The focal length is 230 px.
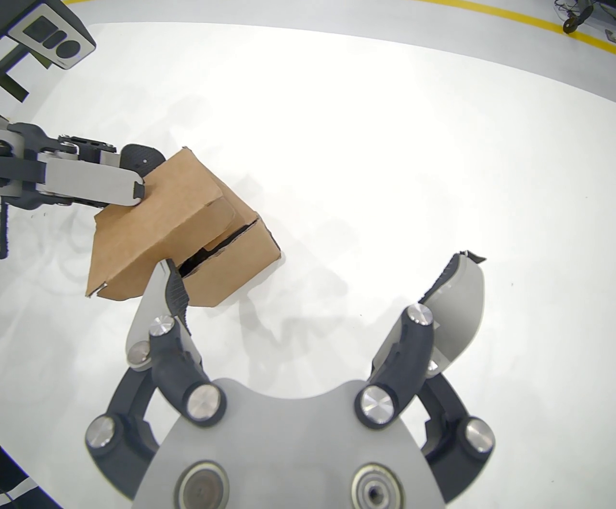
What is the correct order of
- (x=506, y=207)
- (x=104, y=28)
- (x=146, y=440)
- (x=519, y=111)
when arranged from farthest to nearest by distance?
(x=104, y=28), (x=519, y=111), (x=506, y=207), (x=146, y=440)

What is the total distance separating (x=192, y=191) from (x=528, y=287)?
0.868 feet

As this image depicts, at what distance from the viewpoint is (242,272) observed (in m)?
0.194

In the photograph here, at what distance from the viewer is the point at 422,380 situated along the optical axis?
0.061m

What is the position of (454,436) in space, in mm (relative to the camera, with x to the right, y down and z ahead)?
(47, 57, 63)

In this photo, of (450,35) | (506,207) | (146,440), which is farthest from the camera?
(450,35)

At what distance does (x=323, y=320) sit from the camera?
7.70 inches

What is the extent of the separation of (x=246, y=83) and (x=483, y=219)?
30.1 cm

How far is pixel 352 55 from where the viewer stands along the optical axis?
26.6 centimetres

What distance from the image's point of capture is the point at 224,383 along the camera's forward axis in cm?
6.2

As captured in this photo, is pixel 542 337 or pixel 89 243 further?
pixel 89 243

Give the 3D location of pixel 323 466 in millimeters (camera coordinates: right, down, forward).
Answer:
(5, 49, 48)

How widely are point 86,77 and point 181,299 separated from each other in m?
0.464

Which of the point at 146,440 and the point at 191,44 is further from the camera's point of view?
the point at 191,44

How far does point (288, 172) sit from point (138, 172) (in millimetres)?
130

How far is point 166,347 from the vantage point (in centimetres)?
7.3

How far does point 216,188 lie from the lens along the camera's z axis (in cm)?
12.6

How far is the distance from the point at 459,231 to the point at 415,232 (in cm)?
3.9

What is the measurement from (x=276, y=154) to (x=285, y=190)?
45mm

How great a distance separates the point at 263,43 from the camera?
29.2 centimetres

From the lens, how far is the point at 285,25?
1.245 m

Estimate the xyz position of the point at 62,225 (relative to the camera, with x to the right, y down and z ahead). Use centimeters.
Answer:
(-28.3, -2.3, 26.1)

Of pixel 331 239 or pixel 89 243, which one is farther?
pixel 89 243
